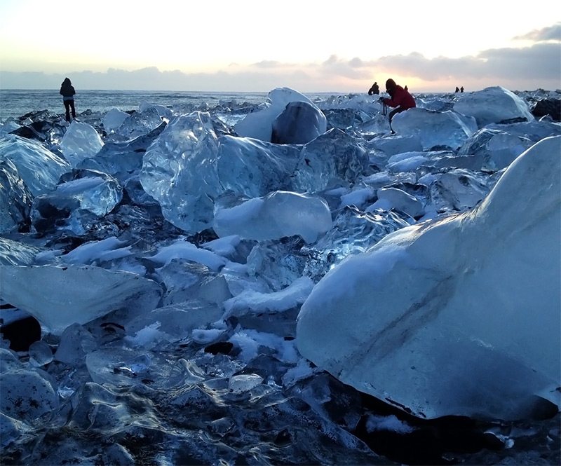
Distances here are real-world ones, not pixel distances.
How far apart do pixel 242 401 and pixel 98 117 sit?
12280 millimetres

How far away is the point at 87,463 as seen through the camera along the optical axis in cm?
90

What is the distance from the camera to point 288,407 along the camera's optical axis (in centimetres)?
117

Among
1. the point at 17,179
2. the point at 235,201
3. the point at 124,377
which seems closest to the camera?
the point at 124,377

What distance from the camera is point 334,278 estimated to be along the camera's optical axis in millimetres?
1231

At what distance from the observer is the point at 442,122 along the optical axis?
196 inches

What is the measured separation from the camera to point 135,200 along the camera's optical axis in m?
3.40

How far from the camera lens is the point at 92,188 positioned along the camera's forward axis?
10.2 ft

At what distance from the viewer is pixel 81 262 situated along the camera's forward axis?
2285 millimetres

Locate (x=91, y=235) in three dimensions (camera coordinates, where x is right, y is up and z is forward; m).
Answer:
(-1.07, -0.02, 2.67)

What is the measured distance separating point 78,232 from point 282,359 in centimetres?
187

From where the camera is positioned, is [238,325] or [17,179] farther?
[17,179]

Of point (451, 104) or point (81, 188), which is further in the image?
point (451, 104)

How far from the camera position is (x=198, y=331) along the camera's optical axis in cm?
159

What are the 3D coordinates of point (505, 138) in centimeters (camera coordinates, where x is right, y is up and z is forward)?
(172, 72, 361)

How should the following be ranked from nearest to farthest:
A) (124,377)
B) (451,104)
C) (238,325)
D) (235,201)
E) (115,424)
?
(115,424) < (124,377) < (238,325) < (235,201) < (451,104)

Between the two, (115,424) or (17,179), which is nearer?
(115,424)

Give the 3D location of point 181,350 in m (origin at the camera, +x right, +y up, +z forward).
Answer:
(-0.31, -0.37, 1.50)

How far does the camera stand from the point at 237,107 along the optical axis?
14.5m

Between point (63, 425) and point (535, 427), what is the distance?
101cm

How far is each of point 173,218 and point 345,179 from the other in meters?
1.23

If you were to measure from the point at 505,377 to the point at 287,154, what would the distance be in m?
2.54

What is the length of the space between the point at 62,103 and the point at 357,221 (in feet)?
88.1
